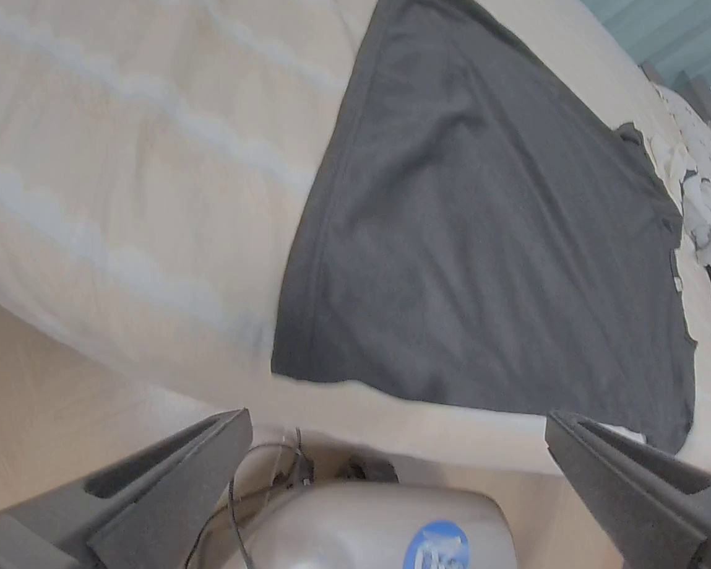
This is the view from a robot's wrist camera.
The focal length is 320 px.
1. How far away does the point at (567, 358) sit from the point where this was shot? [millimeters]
Maybe 203mm.
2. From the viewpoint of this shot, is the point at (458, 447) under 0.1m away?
no
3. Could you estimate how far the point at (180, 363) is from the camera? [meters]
Roughly 0.132m.
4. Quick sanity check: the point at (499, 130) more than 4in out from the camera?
yes
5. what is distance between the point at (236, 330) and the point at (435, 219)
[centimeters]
12.1cm or so.
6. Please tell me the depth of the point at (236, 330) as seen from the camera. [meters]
The depth is 0.133m.
